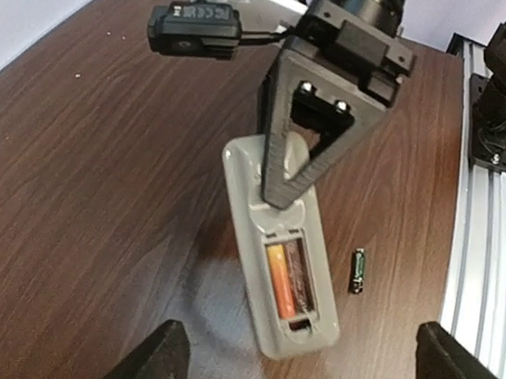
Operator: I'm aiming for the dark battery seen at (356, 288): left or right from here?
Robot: Right
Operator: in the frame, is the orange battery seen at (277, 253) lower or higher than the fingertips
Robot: Higher
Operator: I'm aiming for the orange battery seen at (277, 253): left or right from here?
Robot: Left
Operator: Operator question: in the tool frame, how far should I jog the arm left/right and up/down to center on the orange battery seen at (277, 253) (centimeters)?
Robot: Left by 1.3cm; down by 4.6cm
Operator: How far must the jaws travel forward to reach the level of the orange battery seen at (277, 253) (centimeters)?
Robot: 9.2cm
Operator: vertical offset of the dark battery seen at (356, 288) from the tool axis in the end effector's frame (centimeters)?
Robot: Down by 16.3cm
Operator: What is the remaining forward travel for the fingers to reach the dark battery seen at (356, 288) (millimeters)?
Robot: 180mm
